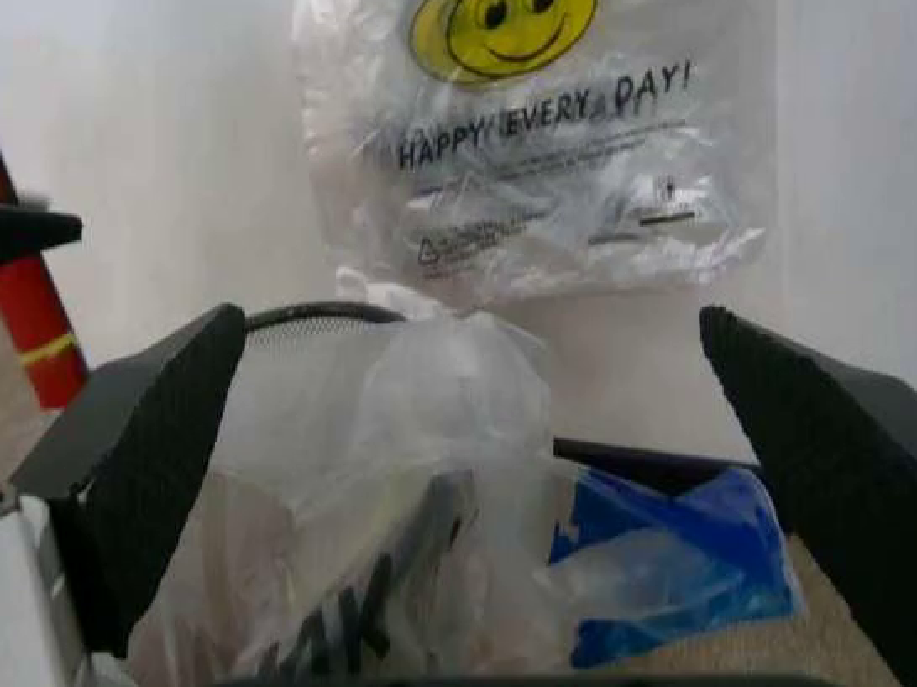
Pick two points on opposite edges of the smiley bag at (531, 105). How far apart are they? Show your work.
Physical span ≈ 34.9 cm
Edge pixels: (304, 105), (775, 105)
Span in the image = 775 - 304 = 471 px
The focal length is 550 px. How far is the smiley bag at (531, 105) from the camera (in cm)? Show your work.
Distance from the camera = focal length · physical span / span in the image = 550 · 34.9 / 471 = 40.8 cm
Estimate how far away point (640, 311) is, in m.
0.449
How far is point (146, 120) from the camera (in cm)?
63.6
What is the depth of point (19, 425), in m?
0.944
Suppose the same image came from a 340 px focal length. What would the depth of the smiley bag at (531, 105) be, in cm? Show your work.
Distance from the camera = focal length · physical span / span in the image = 340 · 34.9 / 471 = 25.2 cm
